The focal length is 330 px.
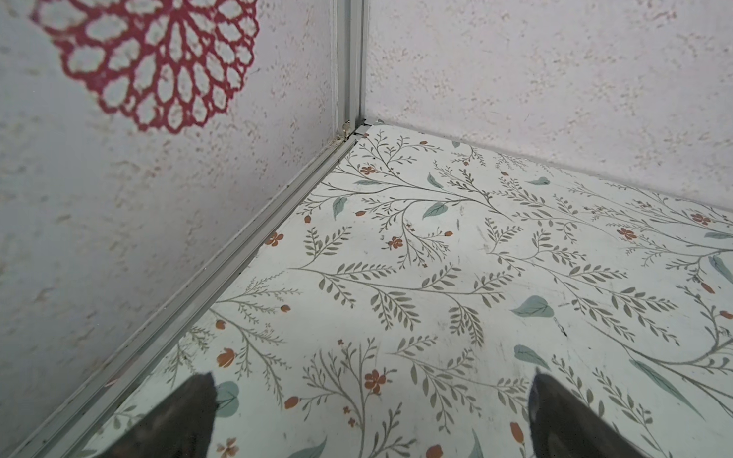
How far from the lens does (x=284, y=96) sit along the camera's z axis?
0.365 metres

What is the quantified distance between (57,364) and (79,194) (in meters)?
0.113

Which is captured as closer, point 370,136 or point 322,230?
point 322,230

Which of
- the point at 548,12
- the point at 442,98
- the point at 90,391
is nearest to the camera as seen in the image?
the point at 90,391

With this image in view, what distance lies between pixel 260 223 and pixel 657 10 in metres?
0.452

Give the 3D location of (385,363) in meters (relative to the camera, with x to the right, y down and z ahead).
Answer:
(0.012, 0.080, 0.221)

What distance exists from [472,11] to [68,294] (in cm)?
44.7

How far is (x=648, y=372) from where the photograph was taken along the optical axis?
0.733 ft

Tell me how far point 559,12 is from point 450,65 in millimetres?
126

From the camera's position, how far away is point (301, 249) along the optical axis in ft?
0.935

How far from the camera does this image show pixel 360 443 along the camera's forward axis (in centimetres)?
19.1

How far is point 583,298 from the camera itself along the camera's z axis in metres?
0.260

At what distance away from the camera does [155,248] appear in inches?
10.92

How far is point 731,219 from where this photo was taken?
1.085 ft

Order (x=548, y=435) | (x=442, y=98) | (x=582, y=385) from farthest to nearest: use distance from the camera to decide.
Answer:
(x=442, y=98) > (x=582, y=385) > (x=548, y=435)

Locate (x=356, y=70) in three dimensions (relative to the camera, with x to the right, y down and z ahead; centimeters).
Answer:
(-1.4, -20.2, 43.6)

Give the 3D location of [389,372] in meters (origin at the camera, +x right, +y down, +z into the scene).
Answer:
(0.015, 0.084, 0.216)

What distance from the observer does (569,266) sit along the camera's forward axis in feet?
0.927

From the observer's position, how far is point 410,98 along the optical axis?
46.0 centimetres

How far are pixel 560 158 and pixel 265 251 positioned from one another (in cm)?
37.9

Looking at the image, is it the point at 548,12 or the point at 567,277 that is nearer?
the point at 567,277

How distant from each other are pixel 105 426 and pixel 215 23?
0.266m

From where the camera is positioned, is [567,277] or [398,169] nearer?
[567,277]
